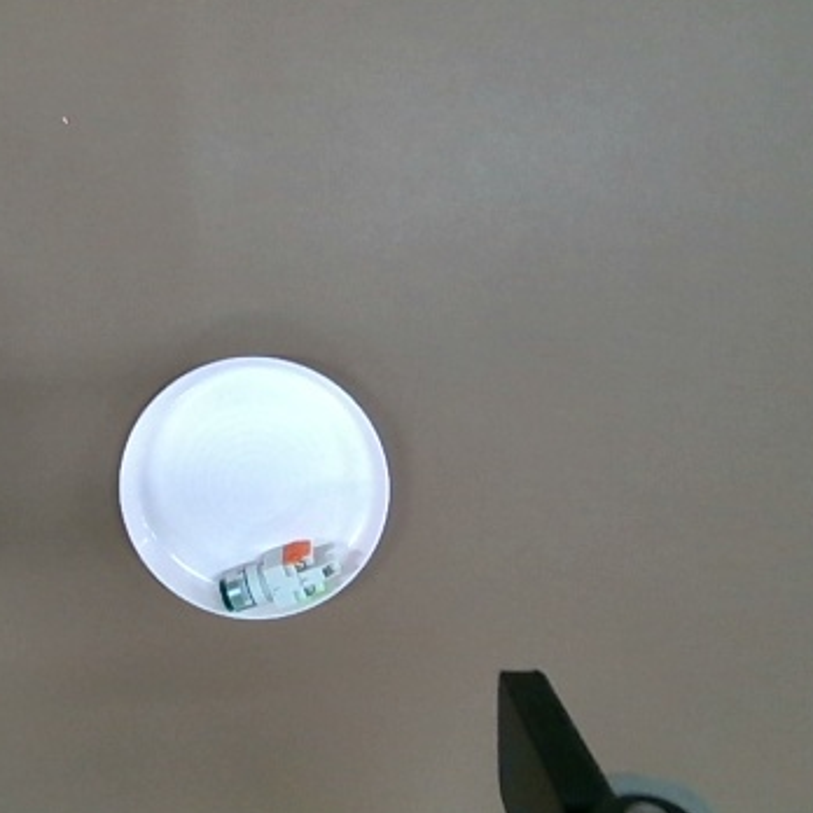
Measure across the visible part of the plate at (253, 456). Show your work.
Physical span ≈ 18.4 cm
Opposite edges: (120, 488), (388, 488)
Span in pixels = 388 − 120 = 268 px
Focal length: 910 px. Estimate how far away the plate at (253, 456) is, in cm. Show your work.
Distance = focal length × physical span / span in pixels = 910 × 18.4 / 268 = 62.5 cm
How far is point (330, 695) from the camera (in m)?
0.65
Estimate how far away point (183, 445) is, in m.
0.62
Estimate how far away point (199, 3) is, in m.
0.59
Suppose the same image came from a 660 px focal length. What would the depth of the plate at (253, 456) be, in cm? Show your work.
Distance = focal length × physical span / span in pixels = 660 × 18.4 / 268 = 45.3 cm
